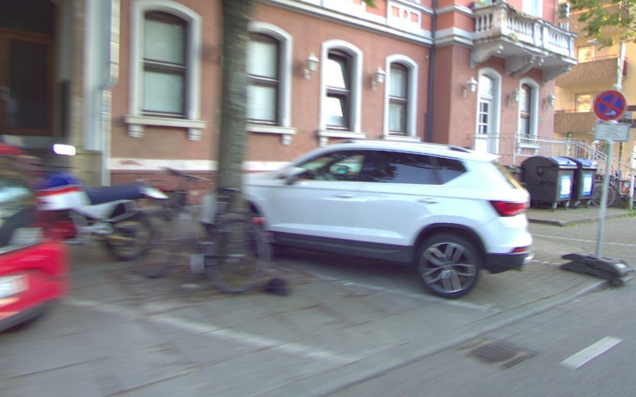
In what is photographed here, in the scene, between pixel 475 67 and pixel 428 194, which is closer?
pixel 428 194

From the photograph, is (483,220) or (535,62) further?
(535,62)

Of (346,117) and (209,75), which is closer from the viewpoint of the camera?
(209,75)

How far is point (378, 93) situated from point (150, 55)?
20.2ft

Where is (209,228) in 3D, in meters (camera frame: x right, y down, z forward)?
(-1.13, 0.30, 4.85)

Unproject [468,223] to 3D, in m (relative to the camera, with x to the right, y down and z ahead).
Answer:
(1.58, 0.25, 4.93)

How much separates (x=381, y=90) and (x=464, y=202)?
8185mm

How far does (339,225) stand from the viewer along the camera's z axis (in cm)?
549

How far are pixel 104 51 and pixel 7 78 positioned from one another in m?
2.07

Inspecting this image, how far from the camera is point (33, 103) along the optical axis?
29.3 ft

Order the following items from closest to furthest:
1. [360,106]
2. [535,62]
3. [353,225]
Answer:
[353,225], [360,106], [535,62]

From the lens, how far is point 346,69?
1220 centimetres

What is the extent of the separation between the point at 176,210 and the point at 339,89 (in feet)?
25.2

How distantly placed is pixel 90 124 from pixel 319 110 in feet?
17.2

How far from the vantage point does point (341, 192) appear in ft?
17.7

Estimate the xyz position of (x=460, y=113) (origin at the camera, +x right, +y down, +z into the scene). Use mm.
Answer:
(4258, -2433, 13739)

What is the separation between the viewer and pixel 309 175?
221 inches

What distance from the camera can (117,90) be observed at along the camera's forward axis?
8450 mm

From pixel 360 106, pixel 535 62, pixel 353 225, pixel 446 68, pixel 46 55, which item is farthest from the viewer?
pixel 535 62

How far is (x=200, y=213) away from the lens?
191 inches

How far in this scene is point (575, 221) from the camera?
35.8 ft

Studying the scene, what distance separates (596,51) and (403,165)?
90.5 feet

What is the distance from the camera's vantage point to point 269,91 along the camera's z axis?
10728 mm
